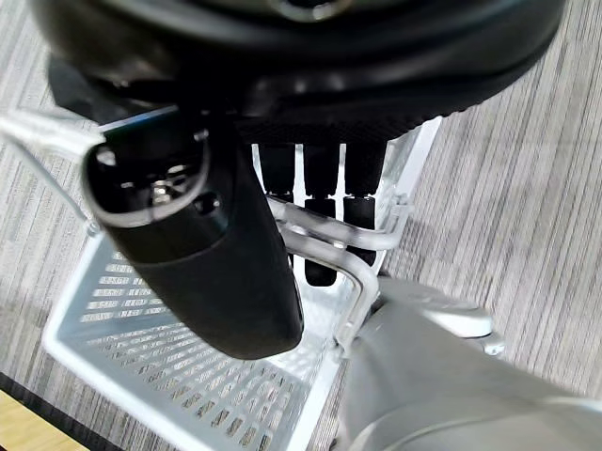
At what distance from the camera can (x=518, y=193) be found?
56.4 centimetres

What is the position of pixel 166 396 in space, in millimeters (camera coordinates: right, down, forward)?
(-134, 162, 286)

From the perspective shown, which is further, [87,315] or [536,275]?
[536,275]

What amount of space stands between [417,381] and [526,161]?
62.9 cm

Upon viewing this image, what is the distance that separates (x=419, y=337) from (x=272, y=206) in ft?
0.395

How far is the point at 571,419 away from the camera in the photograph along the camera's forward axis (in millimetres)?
116

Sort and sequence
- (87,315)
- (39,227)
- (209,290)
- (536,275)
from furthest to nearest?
(39,227) → (536,275) → (87,315) → (209,290)

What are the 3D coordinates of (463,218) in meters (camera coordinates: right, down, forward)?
(0.333, -0.033, 0.581)

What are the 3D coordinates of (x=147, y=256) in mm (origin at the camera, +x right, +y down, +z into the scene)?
(-29, 4, 54)

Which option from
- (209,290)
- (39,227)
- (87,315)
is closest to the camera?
(209,290)

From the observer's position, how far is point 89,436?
69.5 cm

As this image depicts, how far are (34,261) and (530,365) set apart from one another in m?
1.263

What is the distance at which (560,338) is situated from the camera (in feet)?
1.720

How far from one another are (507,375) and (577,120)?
26.60 inches

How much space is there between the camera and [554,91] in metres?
0.571

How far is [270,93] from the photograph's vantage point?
0.050m

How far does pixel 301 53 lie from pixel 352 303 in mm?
108

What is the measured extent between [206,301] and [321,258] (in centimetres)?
5.0

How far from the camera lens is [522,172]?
567 mm

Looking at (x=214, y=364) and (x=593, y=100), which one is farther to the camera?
(x=593, y=100)

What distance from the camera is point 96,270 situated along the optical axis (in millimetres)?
310

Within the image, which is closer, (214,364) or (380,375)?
(380,375)

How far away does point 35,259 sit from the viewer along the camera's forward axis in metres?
0.837
